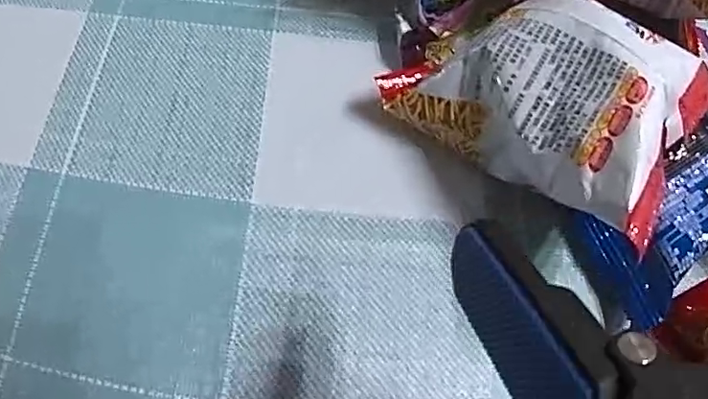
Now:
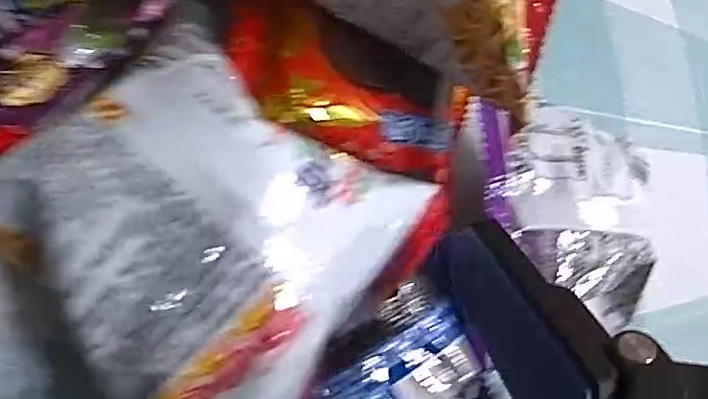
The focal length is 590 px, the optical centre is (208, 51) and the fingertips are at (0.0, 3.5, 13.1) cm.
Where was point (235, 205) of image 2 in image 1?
[600, 34]
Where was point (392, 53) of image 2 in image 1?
[646, 15]
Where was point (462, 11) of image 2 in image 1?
out of view
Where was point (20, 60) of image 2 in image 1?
[439, 35]
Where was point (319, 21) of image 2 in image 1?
out of view
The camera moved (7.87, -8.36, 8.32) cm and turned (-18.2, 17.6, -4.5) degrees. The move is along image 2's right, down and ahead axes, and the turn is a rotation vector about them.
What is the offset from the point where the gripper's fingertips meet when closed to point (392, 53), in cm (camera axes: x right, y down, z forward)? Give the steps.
Same point in image 1: (646, 15)
Lens distortion: significant, but it mostly cancels in the depth
Without the rotation = (646, 15) rotated by (18.2, -17.6, 4.5) degrees = (435, -137)
Parallax in y = -137 - 53 = -190 px
Pixels from centre = -137 - 51 = -188 px
Depth = (focal length * move down - pixels from centre * move ahead) / parallax = (590 * (-8.36) - (-188) * 8.32) / (-190) = (-4932.4 - (-1564.16)) / (-190) = -3368.24 / (-190) = 17.7 cm
Right of the camera ~ 5.7 cm
Down from the camera ~ 0.0 cm
From the fingertips = (right, down, depth) - fingertips = (5.7, 0.0, 17.7) - (0.0, 3.5, 13.1) = (5.7, -3.5, 4.6) cm
Between the fingers? no
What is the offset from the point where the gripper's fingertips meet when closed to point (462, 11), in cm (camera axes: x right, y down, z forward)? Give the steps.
Same point in image 1: out of view, so can't triangulate
Estimated depth ~ 14.4 cm
Right of the camera ~ 6.7 cm
Down from the camera ~ -1.1 cm
From the fingertips = (right, down, depth) - fingertips = (6.7, -1.1, 14.4) - (0.0, 3.5, 13.1) = (6.7, -4.6, 1.3) cm
Between the fingers? no
